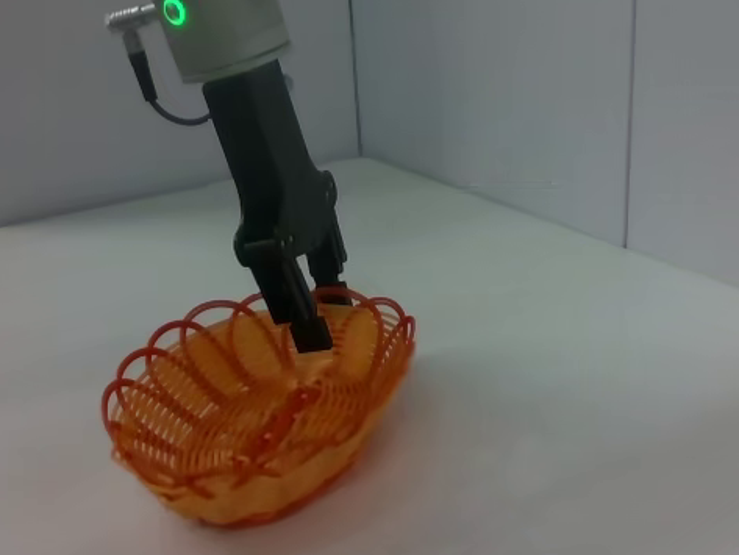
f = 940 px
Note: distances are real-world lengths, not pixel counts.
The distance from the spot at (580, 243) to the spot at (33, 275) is 41 cm.
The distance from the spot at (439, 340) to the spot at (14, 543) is 26 cm.
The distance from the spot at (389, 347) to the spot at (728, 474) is 16 cm.
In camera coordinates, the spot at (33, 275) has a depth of 72 cm.
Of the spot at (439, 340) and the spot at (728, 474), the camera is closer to the spot at (728, 474).
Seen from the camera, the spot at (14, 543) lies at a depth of 40 cm.
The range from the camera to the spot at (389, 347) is 46 cm.
